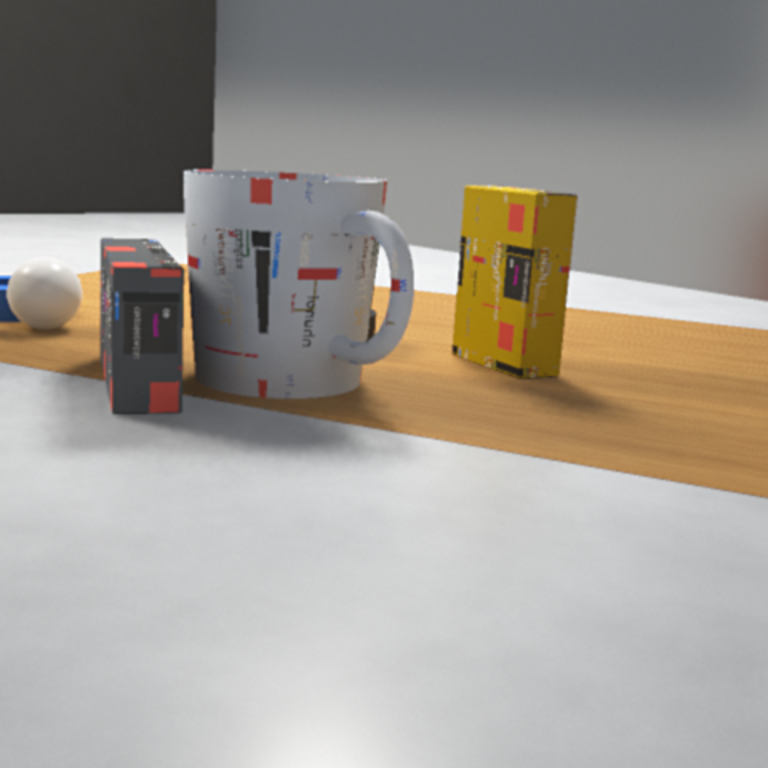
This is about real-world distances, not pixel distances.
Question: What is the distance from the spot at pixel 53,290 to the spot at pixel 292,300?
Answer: 176 millimetres

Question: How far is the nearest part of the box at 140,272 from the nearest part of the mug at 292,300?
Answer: 9 millimetres

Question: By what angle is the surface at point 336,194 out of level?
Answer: 88°

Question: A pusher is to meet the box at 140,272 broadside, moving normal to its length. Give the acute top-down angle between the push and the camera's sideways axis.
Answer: 19°

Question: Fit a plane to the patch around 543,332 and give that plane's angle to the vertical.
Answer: 0°

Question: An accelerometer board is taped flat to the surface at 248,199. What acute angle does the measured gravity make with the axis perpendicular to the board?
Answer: 88°

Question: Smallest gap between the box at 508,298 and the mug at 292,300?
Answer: 68 millimetres

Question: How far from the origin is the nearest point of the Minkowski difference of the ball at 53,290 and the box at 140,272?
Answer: 59 millimetres

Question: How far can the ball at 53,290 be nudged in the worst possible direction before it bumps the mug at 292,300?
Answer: 101 millimetres

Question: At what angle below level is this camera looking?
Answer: 13°

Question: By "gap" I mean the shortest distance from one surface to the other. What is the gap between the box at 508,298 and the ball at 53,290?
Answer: 205 millimetres

